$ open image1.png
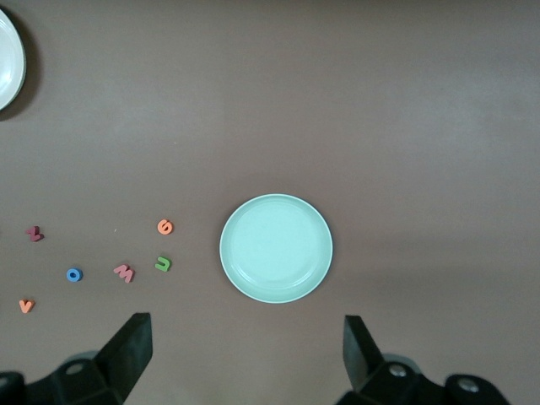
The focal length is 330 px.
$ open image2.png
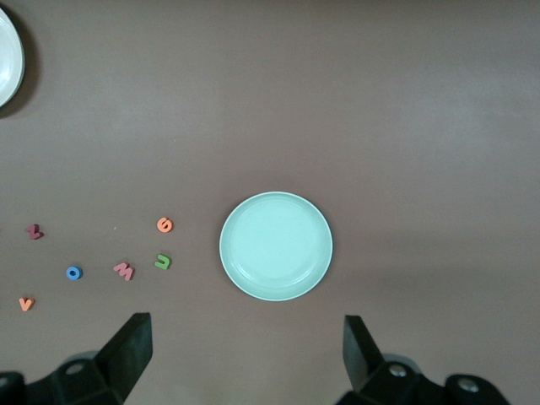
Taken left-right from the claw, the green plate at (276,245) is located 2.3 centimetres right.
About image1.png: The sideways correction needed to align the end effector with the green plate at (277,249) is 2.4 centimetres right.
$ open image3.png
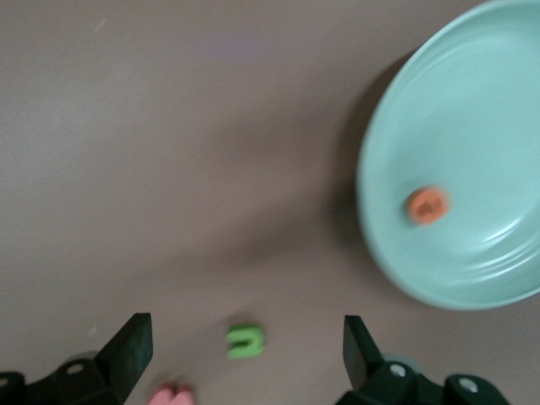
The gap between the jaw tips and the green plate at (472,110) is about 19.6 centimetres.
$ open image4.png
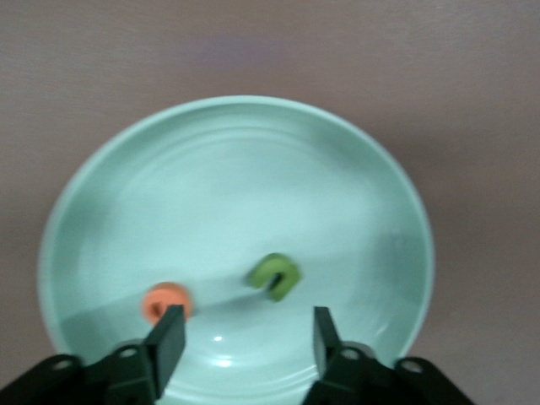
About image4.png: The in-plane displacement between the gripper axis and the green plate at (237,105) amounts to 0.5 centimetres left and 10.5 centimetres up.
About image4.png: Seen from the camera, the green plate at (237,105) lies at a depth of 14.8 centimetres.
